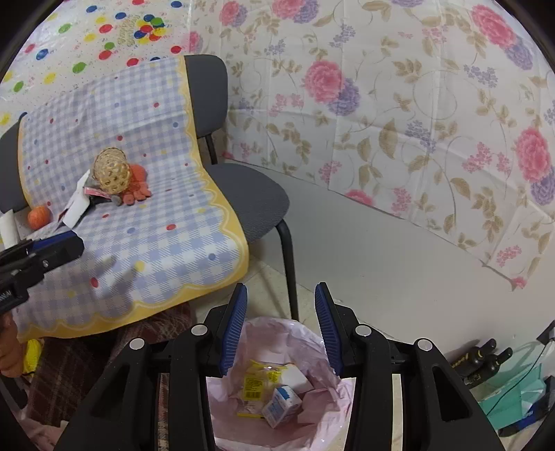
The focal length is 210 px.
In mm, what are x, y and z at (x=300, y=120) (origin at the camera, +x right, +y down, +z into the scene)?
(53, -296, 491)

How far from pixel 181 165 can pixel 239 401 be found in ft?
2.13

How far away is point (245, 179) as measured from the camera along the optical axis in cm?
41.8

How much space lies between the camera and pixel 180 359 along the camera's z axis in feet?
0.19

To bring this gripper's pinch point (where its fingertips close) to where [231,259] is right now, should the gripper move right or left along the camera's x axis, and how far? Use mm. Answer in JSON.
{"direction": "left", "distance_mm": 67}

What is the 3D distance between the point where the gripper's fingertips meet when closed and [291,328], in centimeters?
27.9

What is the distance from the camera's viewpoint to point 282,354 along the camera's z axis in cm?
43.2

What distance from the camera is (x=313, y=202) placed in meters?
0.59

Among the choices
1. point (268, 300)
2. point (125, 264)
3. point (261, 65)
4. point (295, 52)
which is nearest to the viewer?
point (125, 264)

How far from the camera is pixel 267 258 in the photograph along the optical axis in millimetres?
878

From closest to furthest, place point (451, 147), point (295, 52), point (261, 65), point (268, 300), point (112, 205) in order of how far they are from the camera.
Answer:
point (451, 147) < point (112, 205) < point (295, 52) < point (261, 65) < point (268, 300)

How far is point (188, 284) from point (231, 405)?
0.36 meters

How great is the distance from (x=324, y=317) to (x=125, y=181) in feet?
1.40

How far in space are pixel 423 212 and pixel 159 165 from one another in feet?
2.19

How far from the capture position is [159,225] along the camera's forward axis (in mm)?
292

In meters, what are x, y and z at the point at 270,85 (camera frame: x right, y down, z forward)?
(-0.025, -0.418, 0.486)

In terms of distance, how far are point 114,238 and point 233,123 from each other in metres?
0.56

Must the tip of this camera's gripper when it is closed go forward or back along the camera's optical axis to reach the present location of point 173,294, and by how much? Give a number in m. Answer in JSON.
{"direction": "forward", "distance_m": 0.133}

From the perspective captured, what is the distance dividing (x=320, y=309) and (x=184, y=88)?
2.023 feet

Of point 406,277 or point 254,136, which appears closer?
point 406,277

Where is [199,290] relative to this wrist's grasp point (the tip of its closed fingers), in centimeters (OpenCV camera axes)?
(-11.6, 4.1, 15.4)

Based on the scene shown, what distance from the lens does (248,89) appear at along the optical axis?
536mm

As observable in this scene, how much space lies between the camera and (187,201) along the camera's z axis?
1.162 feet

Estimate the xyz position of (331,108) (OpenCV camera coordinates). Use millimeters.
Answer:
(119, -296, 424)

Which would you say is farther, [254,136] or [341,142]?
[254,136]

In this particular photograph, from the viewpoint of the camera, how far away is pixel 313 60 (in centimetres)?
37.8

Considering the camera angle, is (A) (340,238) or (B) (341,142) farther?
(A) (340,238)
